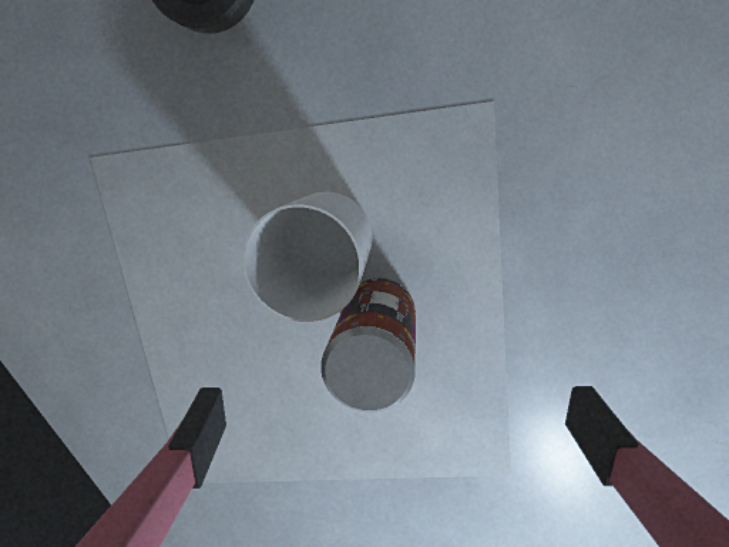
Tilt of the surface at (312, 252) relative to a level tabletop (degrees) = 0°
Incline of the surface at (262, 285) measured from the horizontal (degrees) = 89°
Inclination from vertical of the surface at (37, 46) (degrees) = 90°
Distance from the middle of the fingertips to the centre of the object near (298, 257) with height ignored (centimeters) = 7.5 cm
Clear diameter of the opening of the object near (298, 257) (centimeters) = 8.2 cm
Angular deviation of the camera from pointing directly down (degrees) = 18°
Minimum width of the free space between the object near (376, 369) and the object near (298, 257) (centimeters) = 0.9 cm
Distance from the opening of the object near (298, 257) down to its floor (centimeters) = 9.4 cm
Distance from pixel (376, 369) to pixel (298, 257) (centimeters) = 15.0 cm
